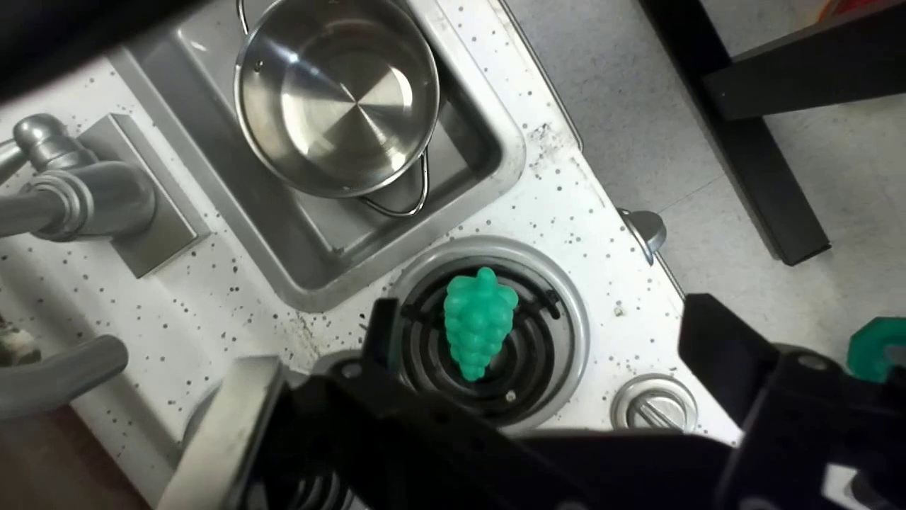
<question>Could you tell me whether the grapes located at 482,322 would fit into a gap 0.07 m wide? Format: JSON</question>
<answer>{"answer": true}</answer>
